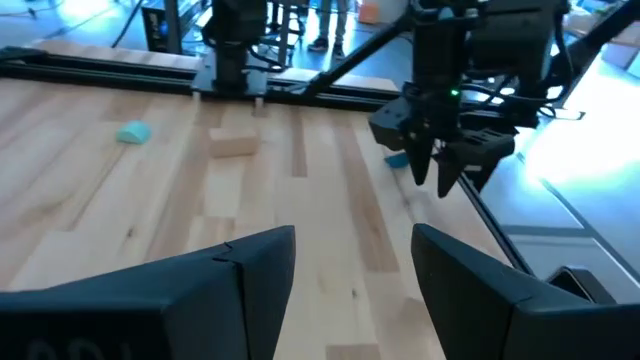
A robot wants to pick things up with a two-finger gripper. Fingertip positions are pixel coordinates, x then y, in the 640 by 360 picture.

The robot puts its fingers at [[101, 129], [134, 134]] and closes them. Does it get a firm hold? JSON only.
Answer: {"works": false, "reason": "finger_hits_object"}

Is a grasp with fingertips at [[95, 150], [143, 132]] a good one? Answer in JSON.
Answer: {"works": false, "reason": "finger_hits_object"}

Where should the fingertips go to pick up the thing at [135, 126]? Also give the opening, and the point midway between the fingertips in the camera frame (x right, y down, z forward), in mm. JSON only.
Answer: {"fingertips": [[110, 142], [155, 125]], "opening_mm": 67, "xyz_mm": [-266, -70, 453]}

